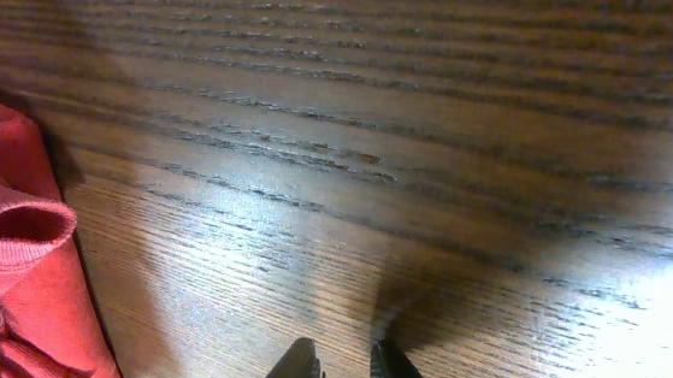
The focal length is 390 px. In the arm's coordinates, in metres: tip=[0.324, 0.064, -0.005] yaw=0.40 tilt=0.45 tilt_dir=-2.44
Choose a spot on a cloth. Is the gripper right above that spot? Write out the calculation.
Cloth: pixel (24, 289)
Spot straight below the gripper: (353, 339)
Offset right in the image ≈ -0.113 m
Offset up in the image ≈ -0.011 m (measured in the arm's xy plane; from this camera angle, the point appears above the landing spot)
Image right, in the arm's axes = (cos(yaw), sin(yaw)) = (cos(0.40), sin(0.40)) = (0.921, 0.389)
Image up, in the arm's axes = (-sin(yaw), cos(yaw)) = (-0.389, 0.921)
Move = offset right × image right + offset up × image up = -0.113 × (0.921, 0.389) + (-0.011) × (-0.389, 0.921) = (-0.100, -0.054) m
New position = tip + move = (0.324, 0.064) + (-0.100, -0.054) = (0.224, 0.010) m
Distance to move = √((-0.100)² + (-0.054)²) = 0.114 m
Lined up (within 0.02 m)? 0.114 ≥ 0.02, so no
